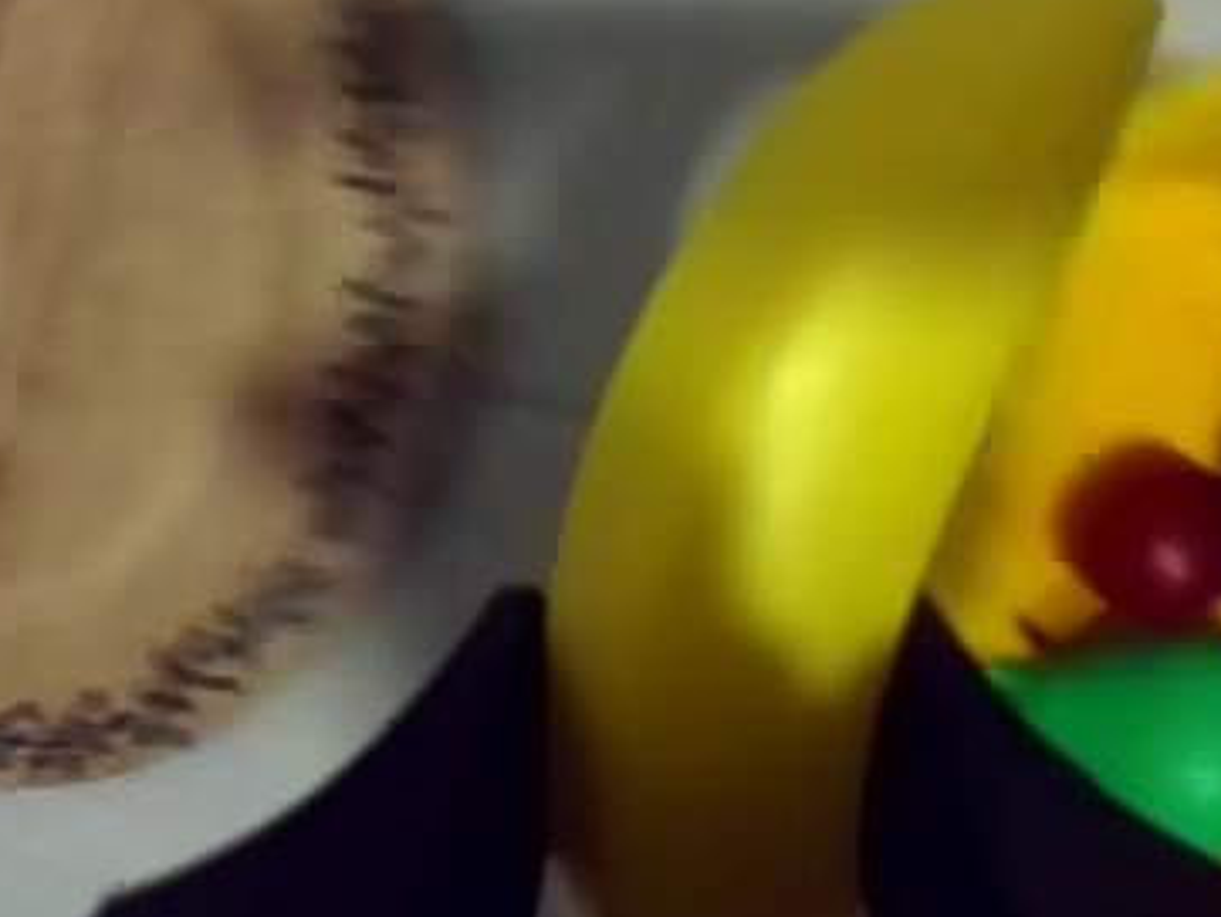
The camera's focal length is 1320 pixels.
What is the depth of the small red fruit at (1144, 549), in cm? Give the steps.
Real span ≈ 4.9 cm
Edge pixels: (1144, 444), (1144, 631)
Span in the image = 631 − 444 = 187 px
Distance = focal length × real span / span in the image = 1320 × 4.9 / 187 = 34.6 cm
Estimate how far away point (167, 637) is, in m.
0.320
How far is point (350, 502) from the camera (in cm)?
32.2
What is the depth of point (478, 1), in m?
0.334
